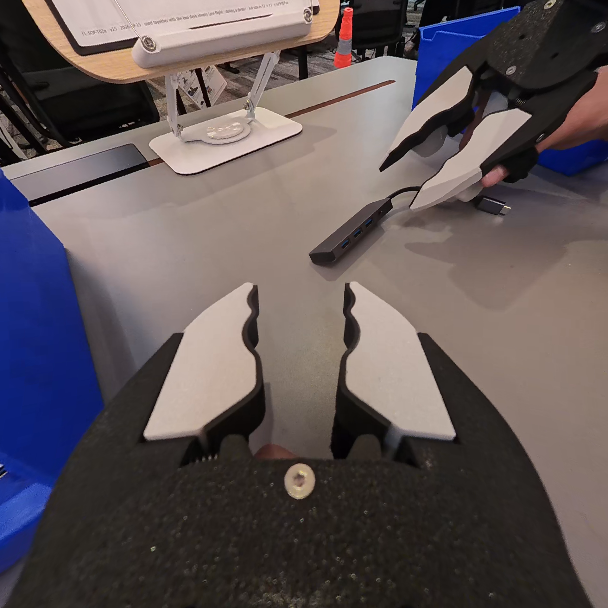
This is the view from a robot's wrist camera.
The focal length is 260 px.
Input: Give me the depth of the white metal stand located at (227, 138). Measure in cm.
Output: 40.9 cm
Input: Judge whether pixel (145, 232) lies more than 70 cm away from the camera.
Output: no
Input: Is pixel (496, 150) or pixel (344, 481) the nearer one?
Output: pixel (344, 481)
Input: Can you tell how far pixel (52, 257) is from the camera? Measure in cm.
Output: 22.9 cm
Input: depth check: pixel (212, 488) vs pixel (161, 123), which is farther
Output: pixel (161, 123)
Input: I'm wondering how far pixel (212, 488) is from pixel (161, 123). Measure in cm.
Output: 63.4 cm
